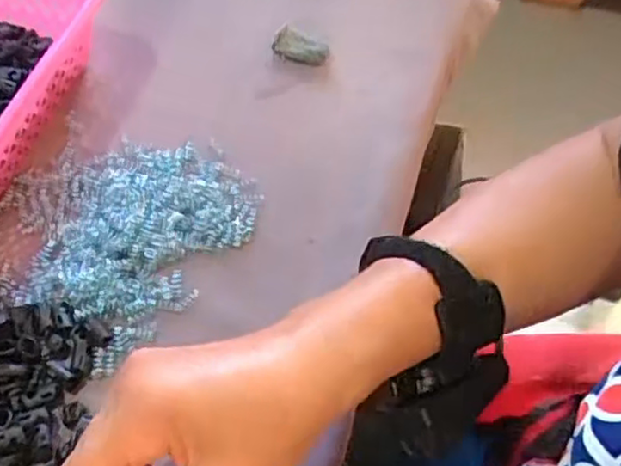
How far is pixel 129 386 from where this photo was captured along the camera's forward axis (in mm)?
248

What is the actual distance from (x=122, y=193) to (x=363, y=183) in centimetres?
16.1

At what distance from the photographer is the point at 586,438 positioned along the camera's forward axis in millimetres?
274

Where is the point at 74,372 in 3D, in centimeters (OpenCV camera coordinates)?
(-13.5, 8.0, 35.6)

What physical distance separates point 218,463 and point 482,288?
5.78 inches

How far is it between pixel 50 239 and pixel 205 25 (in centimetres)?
23.3

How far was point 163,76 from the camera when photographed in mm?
504

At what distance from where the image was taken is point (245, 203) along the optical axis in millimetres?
441

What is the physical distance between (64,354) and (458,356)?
0.722 feet

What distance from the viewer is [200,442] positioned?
0.250 meters

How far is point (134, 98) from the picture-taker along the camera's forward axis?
1.615ft

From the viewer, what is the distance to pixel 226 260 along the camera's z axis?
421mm

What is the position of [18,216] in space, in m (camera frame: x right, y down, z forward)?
(-0.200, -0.011, 0.421)

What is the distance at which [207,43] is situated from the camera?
1.757 feet

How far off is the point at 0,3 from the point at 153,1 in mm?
125

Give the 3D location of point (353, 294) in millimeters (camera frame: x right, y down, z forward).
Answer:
(17, 28, 310)

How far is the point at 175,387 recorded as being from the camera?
0.813 ft

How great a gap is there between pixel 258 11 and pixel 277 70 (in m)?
0.072
